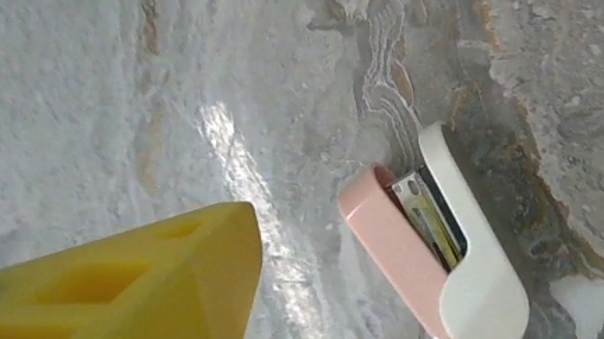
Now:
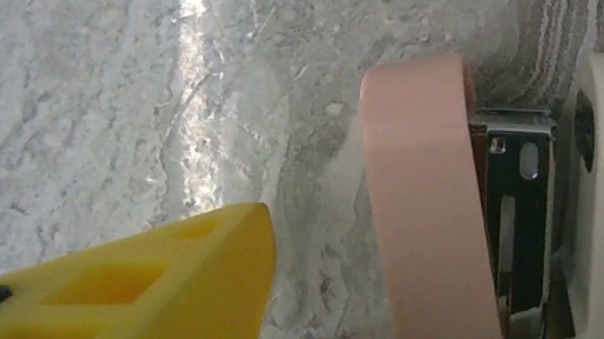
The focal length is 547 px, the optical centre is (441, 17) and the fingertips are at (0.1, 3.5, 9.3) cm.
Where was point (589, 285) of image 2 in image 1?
[459, 225]
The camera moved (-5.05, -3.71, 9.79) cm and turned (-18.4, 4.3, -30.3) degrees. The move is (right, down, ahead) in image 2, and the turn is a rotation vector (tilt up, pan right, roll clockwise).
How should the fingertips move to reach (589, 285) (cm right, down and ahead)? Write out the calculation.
Same point in image 1: (459, 225)
Lens distortion: small
With the camera's turn undone = (459, 225) rotated by (18.4, -4.3, 30.3) degrees = (362, 20)
Shift in y = 20 − 285 = -265 px
Pixels from centre = 20 − 17 = 3 px
Depth = (focal length × move down − pixels from centre × move ahead) ÷ shift = (547 × (-3.71) − 3 × 9.79) ÷ (-265) = (-2029.37 − 29.37) ÷ (-265) = -2058.74 ÷ (-265) = 7.8 cm
Right of the camera = (x − centre x) × depth ÷ focal length = (589 − 441) × 7.8 ÷ 547 = 2.1 cm
Down from the camera = (y − centre y) × depth ÷ focal length = (285 − 17) × 7.8 ÷ 547 = 3.8 cm
From the fingertips = (right, down, depth) − fingertips = (2.1, 3.8, 7.8) − (0.1, 3.5, 9.3) = (2.0, 0.3, -1.5) cm
Would the fingertips close on that exact spot? maybe
